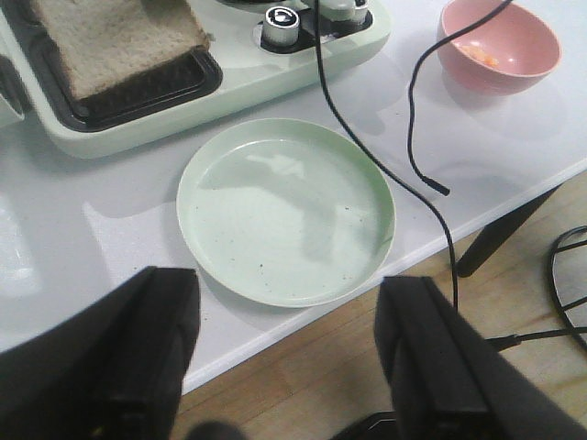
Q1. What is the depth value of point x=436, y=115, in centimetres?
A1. 49.2 cm

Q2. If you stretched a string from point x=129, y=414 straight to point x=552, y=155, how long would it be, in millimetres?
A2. 517 mm

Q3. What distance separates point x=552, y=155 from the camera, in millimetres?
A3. 485 mm

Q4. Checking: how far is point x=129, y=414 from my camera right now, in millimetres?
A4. 74 mm

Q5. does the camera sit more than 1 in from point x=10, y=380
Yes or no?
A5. yes

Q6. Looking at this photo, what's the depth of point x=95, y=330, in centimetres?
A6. 8.1 cm

